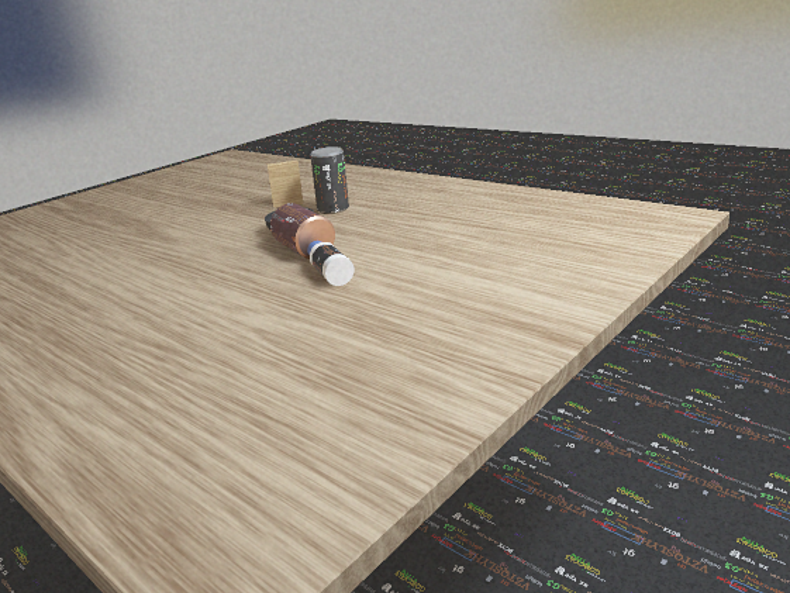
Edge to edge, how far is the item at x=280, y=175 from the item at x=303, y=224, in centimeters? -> 21.9
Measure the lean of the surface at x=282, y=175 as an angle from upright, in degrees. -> 0
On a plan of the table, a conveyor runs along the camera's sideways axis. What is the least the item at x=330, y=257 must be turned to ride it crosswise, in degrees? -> 23
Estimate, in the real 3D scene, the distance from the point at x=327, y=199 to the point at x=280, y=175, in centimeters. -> 13.4
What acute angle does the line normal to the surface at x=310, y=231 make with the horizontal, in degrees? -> 1
